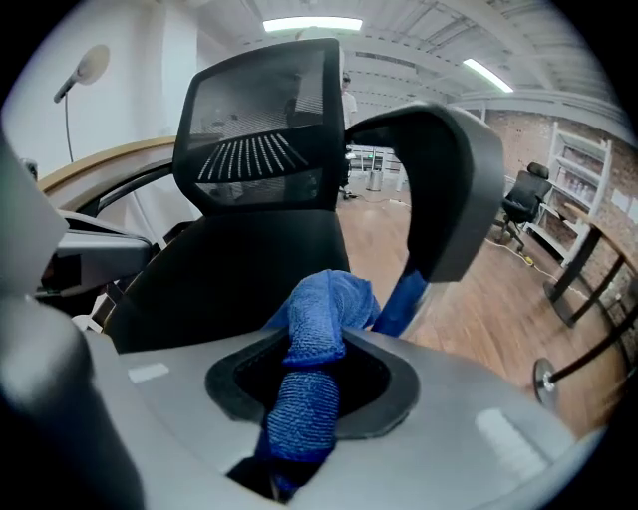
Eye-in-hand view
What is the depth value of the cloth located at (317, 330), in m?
It's 0.083 m away.
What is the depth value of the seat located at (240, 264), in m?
It's 0.279 m away.
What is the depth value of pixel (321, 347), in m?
It's 0.074 m away.
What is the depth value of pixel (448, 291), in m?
It's 0.704 m away.
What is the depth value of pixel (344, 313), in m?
It's 0.111 m away.
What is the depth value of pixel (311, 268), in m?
It's 0.261 m away.
